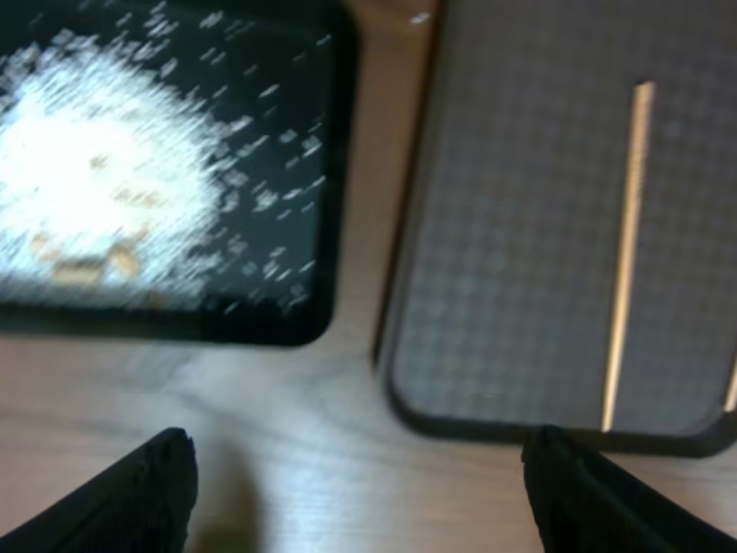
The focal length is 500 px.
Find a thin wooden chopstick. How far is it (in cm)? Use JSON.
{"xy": [645, 89], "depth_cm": 32.7}
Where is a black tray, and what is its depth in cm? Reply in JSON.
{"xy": [266, 31], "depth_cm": 27.7}
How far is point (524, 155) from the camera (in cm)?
31.9
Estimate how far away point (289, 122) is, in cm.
28.8
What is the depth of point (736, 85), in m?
0.339
